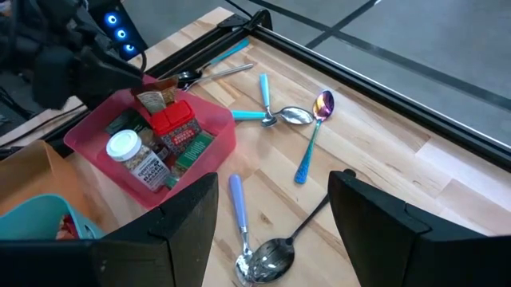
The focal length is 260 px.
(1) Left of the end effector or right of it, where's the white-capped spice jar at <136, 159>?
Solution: left
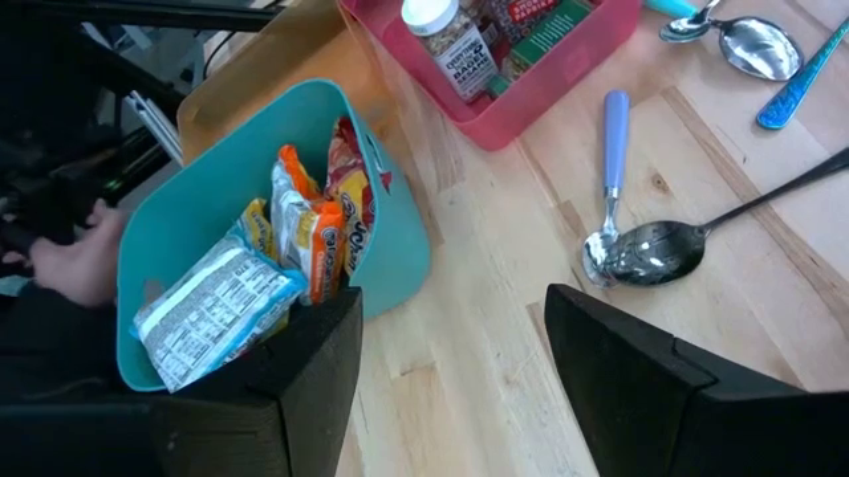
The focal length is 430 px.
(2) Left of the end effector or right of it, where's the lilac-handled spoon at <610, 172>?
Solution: right
